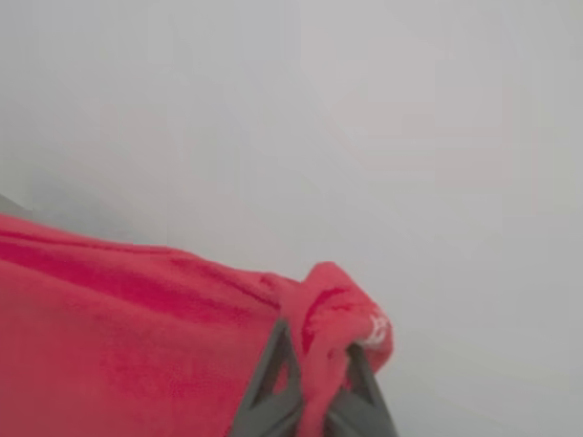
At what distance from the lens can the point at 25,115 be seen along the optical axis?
2.094ft

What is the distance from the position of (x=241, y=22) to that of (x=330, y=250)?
0.759 feet

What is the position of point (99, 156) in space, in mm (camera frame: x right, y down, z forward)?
(-226, -72, 616)

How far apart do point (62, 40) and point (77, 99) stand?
0.063 meters

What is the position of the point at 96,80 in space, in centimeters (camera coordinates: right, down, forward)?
(-20.7, -14.7, 56.2)

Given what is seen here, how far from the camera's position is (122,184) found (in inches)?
24.54

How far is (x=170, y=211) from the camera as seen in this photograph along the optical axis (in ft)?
1.990

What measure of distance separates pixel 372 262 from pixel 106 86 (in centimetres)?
33.6

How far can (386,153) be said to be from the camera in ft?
1.486

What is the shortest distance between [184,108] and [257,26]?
0.398ft

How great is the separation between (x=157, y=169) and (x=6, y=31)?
8.93 inches

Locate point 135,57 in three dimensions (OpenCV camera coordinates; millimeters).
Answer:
(-155, -160, 526)

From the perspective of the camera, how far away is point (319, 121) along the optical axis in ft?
1.542

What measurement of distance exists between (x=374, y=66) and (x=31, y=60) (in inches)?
15.66

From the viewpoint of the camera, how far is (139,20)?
0.503 meters

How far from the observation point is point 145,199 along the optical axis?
2.025 ft

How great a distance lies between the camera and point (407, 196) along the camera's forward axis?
0.461m

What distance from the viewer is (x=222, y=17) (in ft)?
1.527
